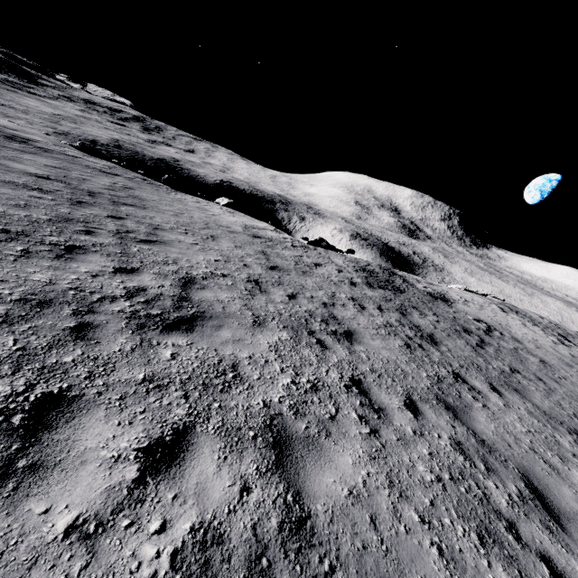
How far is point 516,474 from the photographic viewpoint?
4.40 metres

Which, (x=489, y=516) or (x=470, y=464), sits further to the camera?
(x=470, y=464)

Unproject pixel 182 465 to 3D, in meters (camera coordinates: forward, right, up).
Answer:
(2.45, -0.90, -1.49)

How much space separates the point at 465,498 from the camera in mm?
3441

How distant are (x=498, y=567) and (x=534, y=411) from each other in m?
6.07

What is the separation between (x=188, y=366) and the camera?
12.1 ft

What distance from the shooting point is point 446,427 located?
485cm

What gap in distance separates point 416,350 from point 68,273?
814cm

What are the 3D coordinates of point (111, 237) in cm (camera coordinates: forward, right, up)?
(695, -427, 125)

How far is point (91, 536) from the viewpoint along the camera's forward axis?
1786 mm

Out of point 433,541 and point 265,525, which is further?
point 433,541

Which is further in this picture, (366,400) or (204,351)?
(366,400)

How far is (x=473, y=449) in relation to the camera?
4.57 m

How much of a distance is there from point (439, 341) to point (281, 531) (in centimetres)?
894

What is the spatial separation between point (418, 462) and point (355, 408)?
0.99m

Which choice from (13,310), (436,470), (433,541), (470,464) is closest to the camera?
(433,541)

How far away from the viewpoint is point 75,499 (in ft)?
6.33

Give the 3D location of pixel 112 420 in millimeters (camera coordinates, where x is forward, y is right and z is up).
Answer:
(2576, -1574, -1171)

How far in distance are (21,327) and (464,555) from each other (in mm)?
5041

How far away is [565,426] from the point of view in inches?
278

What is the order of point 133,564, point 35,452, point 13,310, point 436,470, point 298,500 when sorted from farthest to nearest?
point 436,470
point 13,310
point 298,500
point 35,452
point 133,564

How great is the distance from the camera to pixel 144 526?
195 centimetres

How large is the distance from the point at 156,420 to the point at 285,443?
1.34 metres
